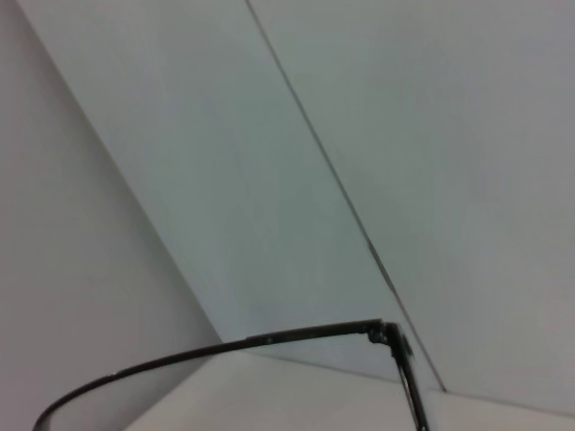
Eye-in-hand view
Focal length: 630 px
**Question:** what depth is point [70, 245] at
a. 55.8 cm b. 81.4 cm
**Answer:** b

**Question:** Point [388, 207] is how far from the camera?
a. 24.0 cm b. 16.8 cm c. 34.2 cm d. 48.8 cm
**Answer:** d

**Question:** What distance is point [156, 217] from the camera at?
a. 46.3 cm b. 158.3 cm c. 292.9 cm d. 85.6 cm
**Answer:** d

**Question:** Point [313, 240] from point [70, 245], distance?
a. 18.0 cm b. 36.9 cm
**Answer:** b

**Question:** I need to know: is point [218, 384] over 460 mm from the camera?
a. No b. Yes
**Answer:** b

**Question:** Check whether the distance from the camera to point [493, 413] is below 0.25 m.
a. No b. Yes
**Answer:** a

